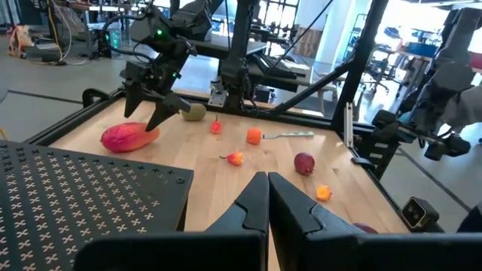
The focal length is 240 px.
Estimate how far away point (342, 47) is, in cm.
502.6
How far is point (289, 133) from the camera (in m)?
0.74
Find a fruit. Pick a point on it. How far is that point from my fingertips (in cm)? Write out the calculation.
Where the fingertips would meet: at (265, 180), depth ~ 11.0 cm
Fruit: at (126, 136), depth ~ 50.1 cm
Ahead = object depth - fingertip depth = 50.1 - 11.0 = 39.1 cm
Right of the fingertips ~ -25.1 cm
Down from the fingertips ~ -2.2 cm
Distance = sqrt(ahead**2 + right**2 + down**2) = sqrt(39.1**2 + (-25.1)**2 + (-2.2)**2) = 46.5 cm
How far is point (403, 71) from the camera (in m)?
4.52
